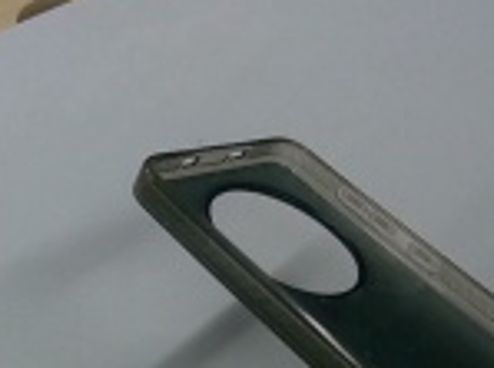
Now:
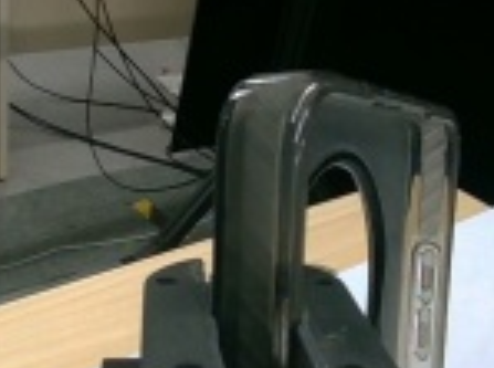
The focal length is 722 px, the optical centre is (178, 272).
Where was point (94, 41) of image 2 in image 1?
out of view
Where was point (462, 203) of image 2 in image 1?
out of view
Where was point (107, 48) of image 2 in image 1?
out of view
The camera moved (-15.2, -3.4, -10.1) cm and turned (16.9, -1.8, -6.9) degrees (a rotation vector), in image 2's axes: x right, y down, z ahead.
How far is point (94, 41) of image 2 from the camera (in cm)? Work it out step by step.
Match in image 1: out of view, so can't triangulate
Depth ≈ 170.5 cm
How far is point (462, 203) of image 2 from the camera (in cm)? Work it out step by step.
Match in image 1: out of view, so can't triangulate
Depth ≈ 67.4 cm
